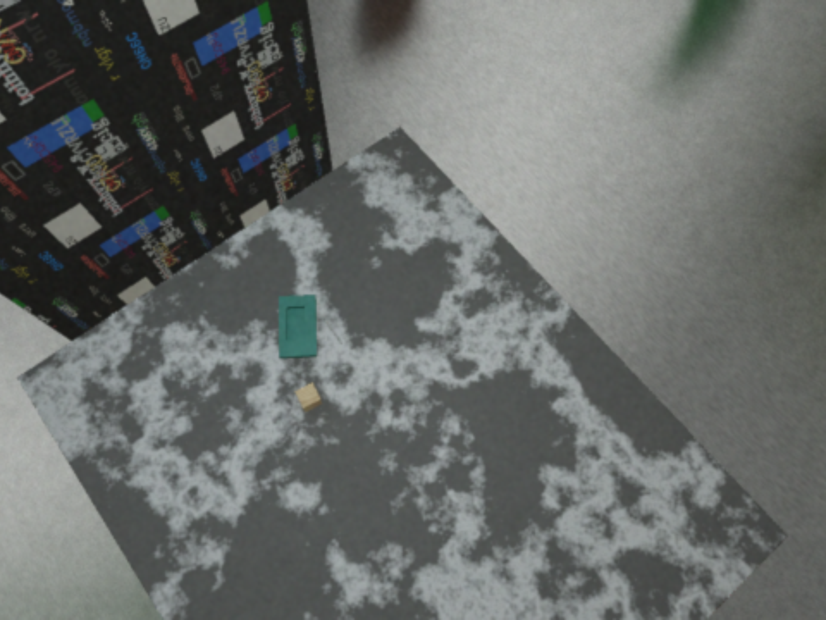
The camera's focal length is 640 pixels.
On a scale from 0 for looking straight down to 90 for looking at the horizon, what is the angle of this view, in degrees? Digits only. 21
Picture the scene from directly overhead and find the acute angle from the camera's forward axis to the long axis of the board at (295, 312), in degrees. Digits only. 9
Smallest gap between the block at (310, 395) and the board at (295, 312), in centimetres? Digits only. 5
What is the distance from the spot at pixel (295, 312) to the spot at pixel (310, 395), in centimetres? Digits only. 15
